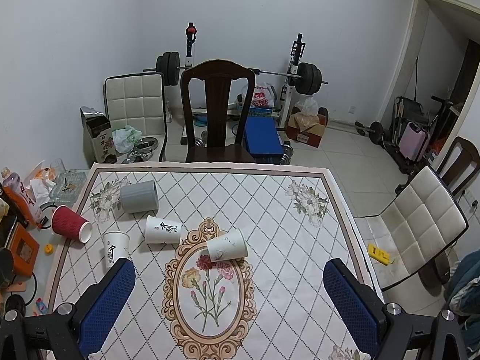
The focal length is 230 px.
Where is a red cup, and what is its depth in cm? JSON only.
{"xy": [69, 225], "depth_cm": 50.8}
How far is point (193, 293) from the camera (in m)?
0.500
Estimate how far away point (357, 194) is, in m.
1.875
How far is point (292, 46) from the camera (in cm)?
176.3
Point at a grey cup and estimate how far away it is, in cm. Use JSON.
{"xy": [140, 197], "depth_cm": 59.4}
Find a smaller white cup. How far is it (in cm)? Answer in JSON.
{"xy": [160, 230], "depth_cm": 54.2}
